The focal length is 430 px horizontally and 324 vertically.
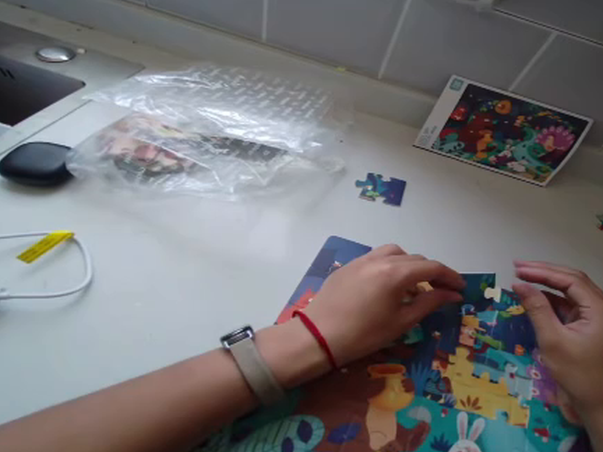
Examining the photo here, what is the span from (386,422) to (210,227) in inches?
10.11

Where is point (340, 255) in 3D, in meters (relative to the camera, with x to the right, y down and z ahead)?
(0.039, 0.035, 0.416)

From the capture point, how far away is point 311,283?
40.2cm

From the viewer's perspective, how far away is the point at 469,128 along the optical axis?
470 millimetres

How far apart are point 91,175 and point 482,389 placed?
428mm

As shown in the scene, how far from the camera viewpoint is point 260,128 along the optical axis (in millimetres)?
426

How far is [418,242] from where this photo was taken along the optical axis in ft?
1.412

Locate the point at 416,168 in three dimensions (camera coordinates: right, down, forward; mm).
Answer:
(138, -90, 500)

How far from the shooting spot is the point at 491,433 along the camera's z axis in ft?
1.124

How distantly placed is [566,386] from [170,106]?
0.464 meters

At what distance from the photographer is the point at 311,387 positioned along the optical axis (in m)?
0.361

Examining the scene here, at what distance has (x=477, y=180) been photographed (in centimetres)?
50.3

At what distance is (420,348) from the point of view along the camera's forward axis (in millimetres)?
374

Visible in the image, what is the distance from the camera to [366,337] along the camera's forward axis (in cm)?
32.2

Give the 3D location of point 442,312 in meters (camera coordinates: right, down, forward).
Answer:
(0.129, 0.103, 0.390)
